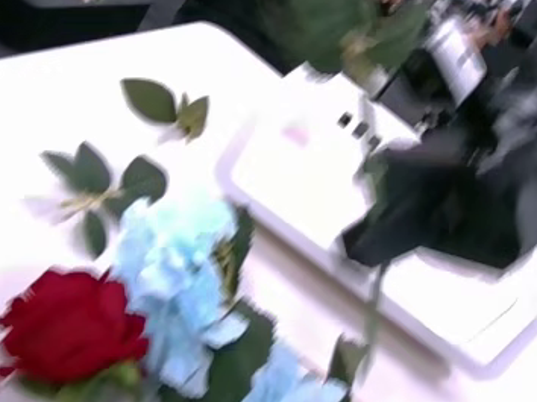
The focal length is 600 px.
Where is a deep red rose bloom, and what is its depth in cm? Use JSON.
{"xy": [61, 328], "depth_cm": 32.9}
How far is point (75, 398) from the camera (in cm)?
34.6
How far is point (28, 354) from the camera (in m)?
0.329
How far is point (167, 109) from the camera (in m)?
0.661
